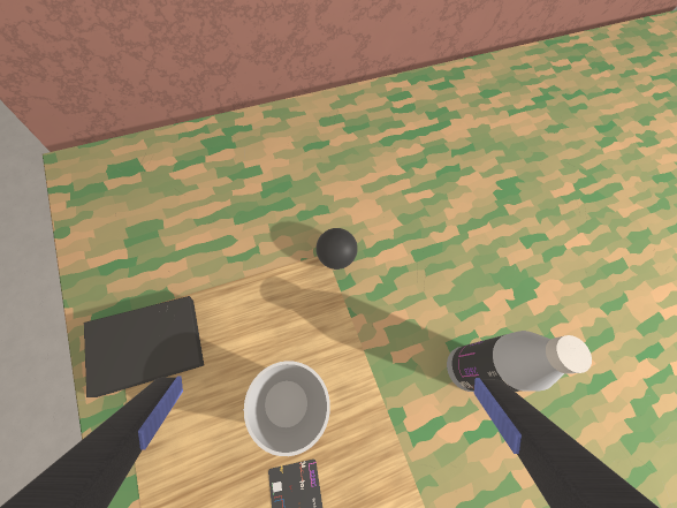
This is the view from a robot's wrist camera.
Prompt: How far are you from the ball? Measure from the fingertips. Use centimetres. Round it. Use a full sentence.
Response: The straight-line distance between the gripper tips and the ball is 33 centimeters.

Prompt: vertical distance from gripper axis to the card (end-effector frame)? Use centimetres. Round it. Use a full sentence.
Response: Viewed through the wrist-mounted camera, the card is displaced vertically from the gripper's boresight by 28 centimeters down.

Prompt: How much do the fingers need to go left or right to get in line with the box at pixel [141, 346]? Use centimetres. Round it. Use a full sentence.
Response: Lining my fingers up with the box takes a sideways move of 21 centimeters left.

